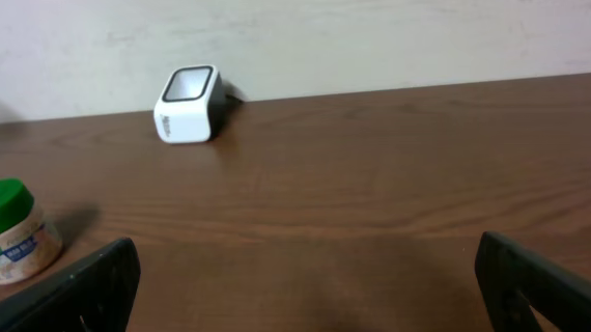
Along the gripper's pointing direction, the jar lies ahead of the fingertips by 6.5 in.
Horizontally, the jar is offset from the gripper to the left.
